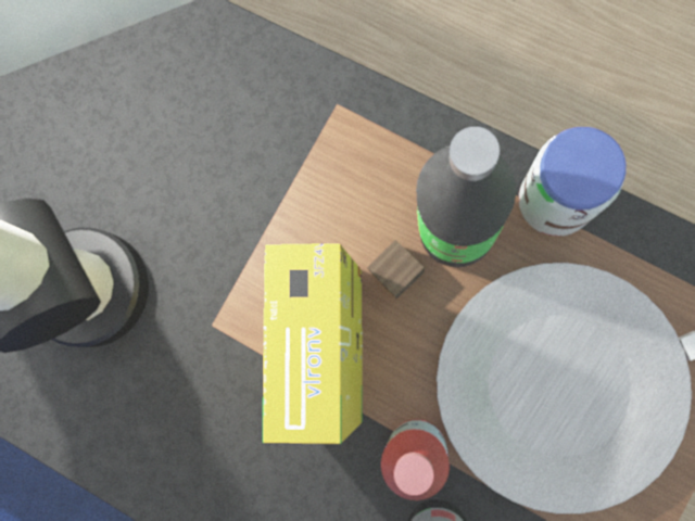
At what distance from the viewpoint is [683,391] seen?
0.691 m

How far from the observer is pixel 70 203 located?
80.4 cm

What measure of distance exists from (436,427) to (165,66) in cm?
47.9

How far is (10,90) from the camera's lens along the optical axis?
829 millimetres

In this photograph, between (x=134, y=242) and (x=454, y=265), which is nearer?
(x=454, y=265)

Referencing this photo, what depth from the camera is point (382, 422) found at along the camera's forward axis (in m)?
0.738

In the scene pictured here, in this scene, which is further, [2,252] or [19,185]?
[19,185]

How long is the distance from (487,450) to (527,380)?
7.9cm

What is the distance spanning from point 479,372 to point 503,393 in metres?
0.030

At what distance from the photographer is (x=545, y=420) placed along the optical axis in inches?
28.23

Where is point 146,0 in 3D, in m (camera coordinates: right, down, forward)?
(-0.091, -0.117, 0.334)

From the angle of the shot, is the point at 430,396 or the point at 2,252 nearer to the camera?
the point at 2,252

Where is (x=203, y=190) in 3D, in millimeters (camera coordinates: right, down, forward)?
(-153, -74, 789)

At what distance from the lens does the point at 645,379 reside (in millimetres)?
707

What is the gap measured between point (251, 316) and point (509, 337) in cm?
26.2

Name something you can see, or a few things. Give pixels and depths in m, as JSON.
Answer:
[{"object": "plate", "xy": [564, 388], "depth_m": 0.719}, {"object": "box", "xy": [312, 344], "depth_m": 0.572}, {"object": "bottle", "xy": [415, 460], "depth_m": 0.572}, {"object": "jar", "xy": [572, 180], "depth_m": 0.609}]

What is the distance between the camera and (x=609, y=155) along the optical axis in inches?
23.95

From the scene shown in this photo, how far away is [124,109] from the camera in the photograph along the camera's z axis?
2.660ft
